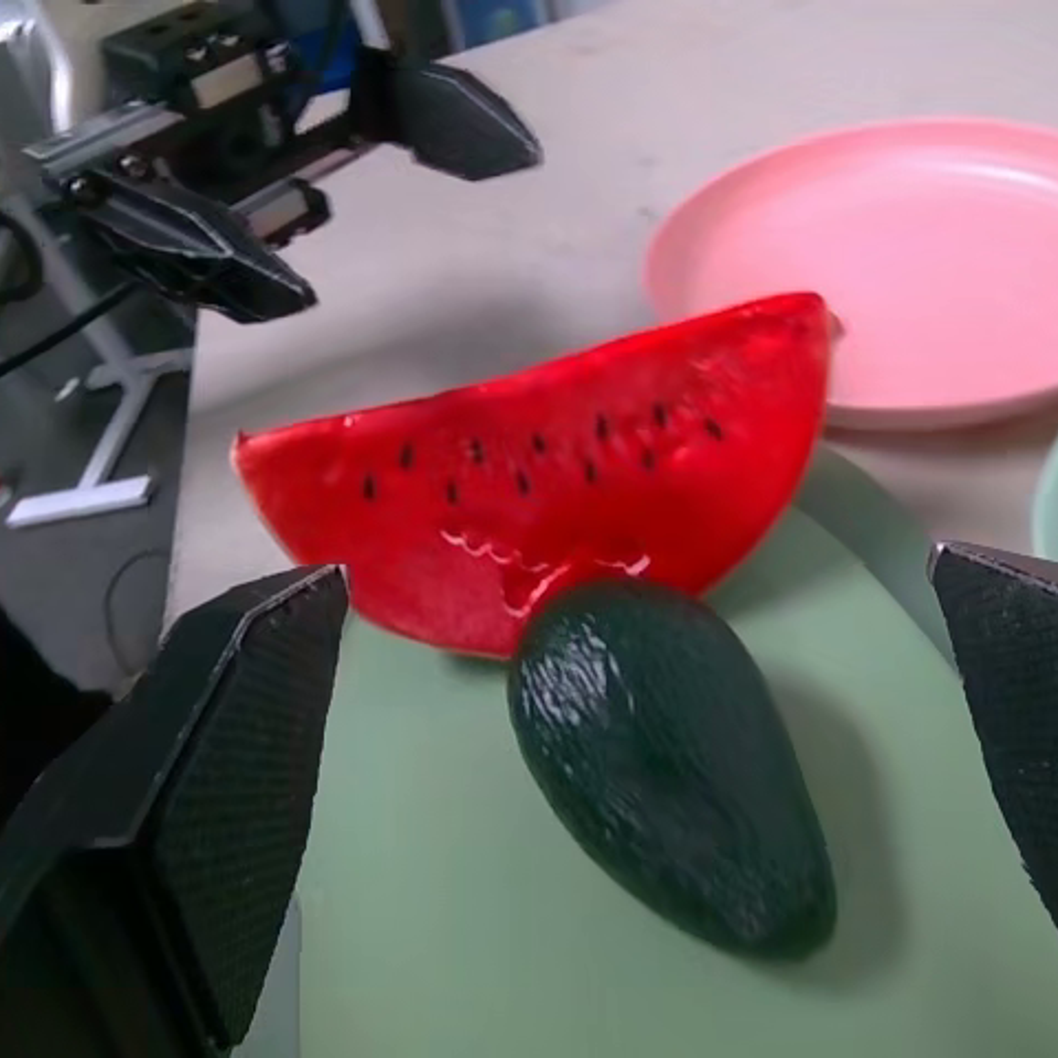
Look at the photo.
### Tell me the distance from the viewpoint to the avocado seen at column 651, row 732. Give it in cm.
It's roughly 17.9 centimetres from the lens.

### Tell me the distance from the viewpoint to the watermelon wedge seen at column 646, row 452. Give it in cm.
It's roughly 22.9 centimetres from the lens.

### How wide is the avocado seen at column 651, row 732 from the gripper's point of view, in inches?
Around 1.9 inches, I'd say.

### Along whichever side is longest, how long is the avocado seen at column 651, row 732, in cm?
Probably 8.6 centimetres.

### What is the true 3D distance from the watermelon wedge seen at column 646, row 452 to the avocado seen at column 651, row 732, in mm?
Approximately 80 millimetres.

